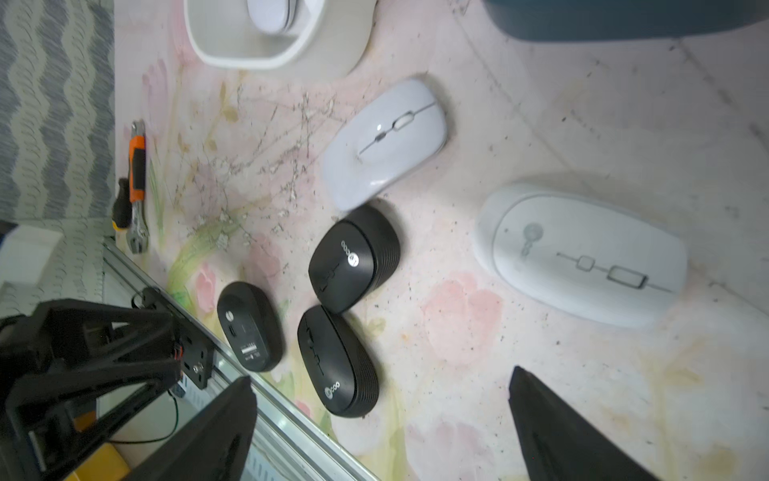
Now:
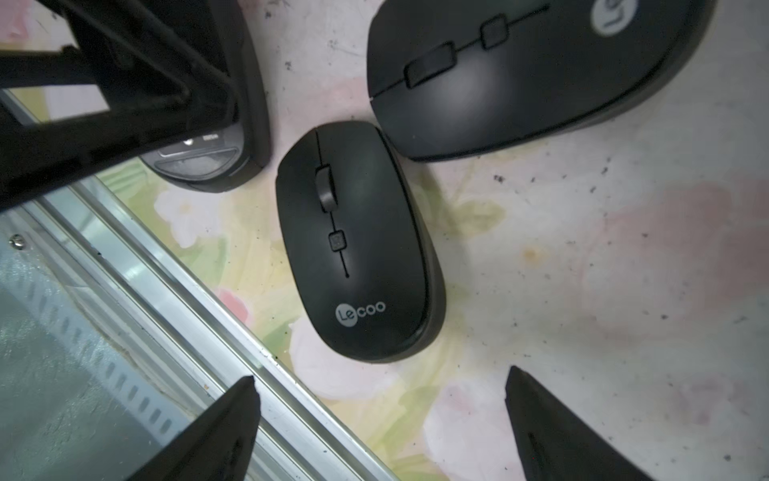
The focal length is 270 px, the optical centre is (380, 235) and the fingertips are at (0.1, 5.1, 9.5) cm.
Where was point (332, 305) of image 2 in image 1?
[323, 389]
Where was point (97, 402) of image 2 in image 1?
out of view
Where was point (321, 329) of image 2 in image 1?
[324, 404]
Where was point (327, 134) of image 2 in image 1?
[307, 314]
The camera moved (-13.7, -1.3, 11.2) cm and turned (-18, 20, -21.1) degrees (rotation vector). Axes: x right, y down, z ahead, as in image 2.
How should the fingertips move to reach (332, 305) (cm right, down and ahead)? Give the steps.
Same point in image 1: (323, 389)
Lens distortion: small
With the camera's turn undone = (323, 389) rotated by (18, -20, 21.1) degrees = (184, 259)
Shift in x = 184 - 332 = -148 px
Pixels from centre = 184 - 380 = -196 px
Depth = (focal length * move right - pixels from centre * move ahead) / shift = (270 * (-13.7) - (-196) * 11.2) / (-148) = (-3699 - (-2195.2)) / (-148) = -1503.8 / (-148) = 10.2 cm
Right of the camera ≈ -1.8 cm
Down from the camera ≈ 2.4 cm
Offset = (right, down, depth) - fingertips = (-1.8, 2.4, 10.2) - (0.1, 5.1, 9.5) = (-1.9, -2.7, 0.7) cm
Between the fingers? no
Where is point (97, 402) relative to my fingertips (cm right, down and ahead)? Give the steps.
Same point in image 1: out of view, so can't triangulate
Depth by eye ≈ 20.4 cm
Right of the camera ≈ -21.4 cm
Down from the camera ≈ 11.8 cm
Offset = (right, down, depth) - fingertips = (-21.4, 11.8, 20.4) - (0.1, 5.1, 9.5) = (-21.5, 6.7, 10.9) cm
Between the fingers? no
